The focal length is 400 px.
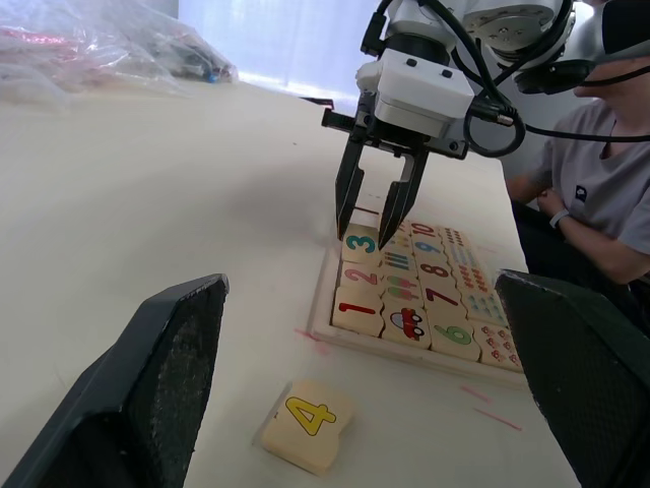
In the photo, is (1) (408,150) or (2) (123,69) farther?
(2) (123,69)

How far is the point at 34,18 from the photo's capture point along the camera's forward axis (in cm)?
45.1

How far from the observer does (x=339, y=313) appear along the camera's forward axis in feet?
0.718

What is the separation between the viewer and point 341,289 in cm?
24.1

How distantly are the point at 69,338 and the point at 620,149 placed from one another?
108.8 cm

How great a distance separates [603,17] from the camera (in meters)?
0.324

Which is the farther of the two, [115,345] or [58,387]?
[58,387]

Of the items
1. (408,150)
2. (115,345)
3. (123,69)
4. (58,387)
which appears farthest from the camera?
(123,69)

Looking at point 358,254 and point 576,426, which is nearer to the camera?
point 576,426

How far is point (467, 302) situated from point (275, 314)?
131 millimetres

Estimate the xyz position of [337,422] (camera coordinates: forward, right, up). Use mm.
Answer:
(158, 4, -71)

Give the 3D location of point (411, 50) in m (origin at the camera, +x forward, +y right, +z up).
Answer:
(0.245, 0.053, 0.120)

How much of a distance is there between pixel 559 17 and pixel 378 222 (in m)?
0.202

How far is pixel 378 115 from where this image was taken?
0.215m

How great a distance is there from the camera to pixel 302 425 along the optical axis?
153 mm

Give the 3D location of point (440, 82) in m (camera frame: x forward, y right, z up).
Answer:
(0.191, 0.055, 0.078)

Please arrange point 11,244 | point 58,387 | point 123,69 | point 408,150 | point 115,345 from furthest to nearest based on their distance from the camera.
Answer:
point 123,69 → point 408,150 → point 11,244 → point 58,387 → point 115,345

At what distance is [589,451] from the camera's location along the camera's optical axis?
0.068 metres

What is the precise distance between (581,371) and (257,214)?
0.263 meters

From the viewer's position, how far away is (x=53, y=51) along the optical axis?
44.1 cm

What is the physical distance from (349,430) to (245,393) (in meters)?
0.045

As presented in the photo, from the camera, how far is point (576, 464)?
0.071 meters

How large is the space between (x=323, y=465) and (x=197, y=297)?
9.4cm
